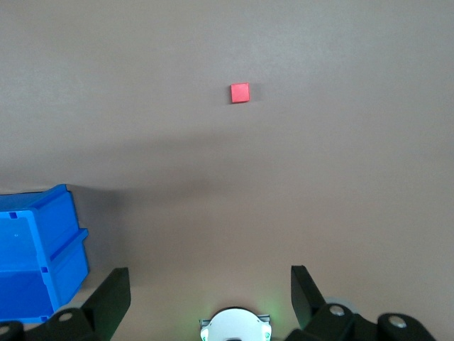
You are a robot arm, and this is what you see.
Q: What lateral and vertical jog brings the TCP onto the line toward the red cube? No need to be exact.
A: I'd say 4 centimeters right and 17 centimeters up.
